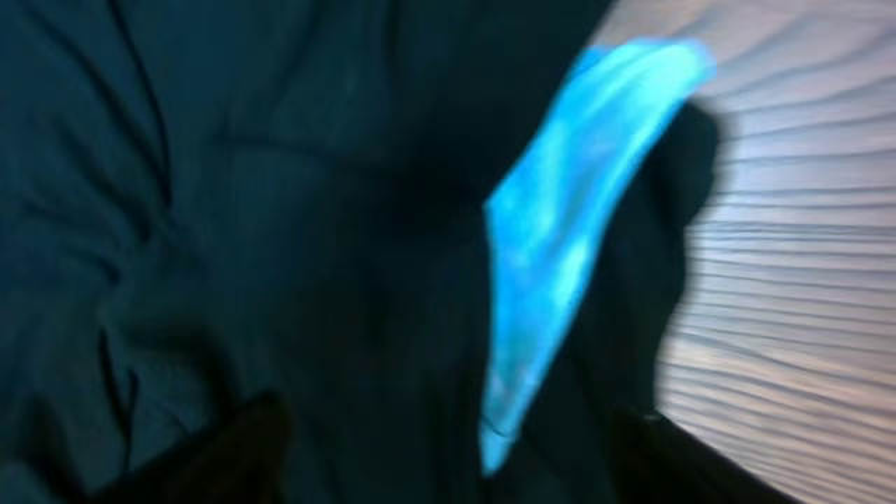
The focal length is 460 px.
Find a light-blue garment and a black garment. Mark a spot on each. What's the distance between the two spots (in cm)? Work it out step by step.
Light-blue garment: at (630, 86), depth: about 14.8 cm
Black garment: at (262, 146), depth: about 17.9 cm
Difference across the image: about 13.4 cm
Depth difference = 17.9 - 14.8 = 3.1 cm
Total distance = sqrt(difference across the image^2 + depth difference^2) = sqrt(13.4^2 + 3.1^2) = 13.8 cm
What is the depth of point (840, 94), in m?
0.16
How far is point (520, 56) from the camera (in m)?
0.16
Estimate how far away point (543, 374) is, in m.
0.17
